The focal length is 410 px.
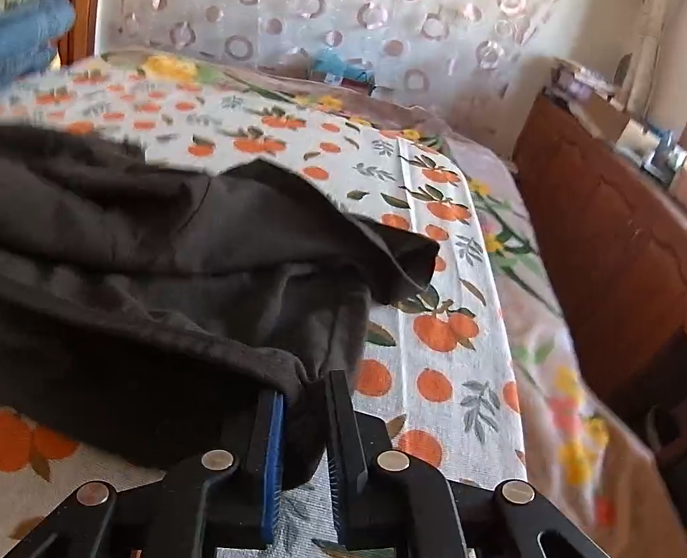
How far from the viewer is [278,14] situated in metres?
1.677

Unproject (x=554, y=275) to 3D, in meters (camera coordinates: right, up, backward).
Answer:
(0.851, 0.013, -1.496)

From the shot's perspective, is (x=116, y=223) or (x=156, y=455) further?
(x=116, y=223)

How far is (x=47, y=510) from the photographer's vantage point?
0.356 feet

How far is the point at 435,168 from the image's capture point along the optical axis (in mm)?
431

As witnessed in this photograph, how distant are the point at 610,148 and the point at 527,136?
0.633 meters

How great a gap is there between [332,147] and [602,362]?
1.191 m

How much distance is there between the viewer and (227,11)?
1.655 metres

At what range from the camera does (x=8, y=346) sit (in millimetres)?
137

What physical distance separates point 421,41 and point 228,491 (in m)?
2.078

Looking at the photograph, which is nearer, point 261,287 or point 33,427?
point 33,427

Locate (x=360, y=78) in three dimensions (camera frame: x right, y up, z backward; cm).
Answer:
(9.8, 94.8, -177.8)

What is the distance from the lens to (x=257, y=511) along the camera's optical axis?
0.065 metres

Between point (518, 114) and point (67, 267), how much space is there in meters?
2.190

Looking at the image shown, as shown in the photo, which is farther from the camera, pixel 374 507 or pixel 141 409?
pixel 141 409

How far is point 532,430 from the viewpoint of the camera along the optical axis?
527 mm

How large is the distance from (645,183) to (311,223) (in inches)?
55.63

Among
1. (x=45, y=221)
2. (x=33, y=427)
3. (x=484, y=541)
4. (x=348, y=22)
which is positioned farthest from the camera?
(x=348, y=22)

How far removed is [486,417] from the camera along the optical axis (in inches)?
8.31

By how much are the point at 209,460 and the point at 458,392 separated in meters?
0.174

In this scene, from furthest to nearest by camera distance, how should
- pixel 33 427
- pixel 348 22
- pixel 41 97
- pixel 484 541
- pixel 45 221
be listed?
pixel 348 22 > pixel 41 97 > pixel 45 221 > pixel 33 427 > pixel 484 541

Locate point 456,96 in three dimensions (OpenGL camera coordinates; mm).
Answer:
(583, 909, -1866)

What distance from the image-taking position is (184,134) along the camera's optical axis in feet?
1.120
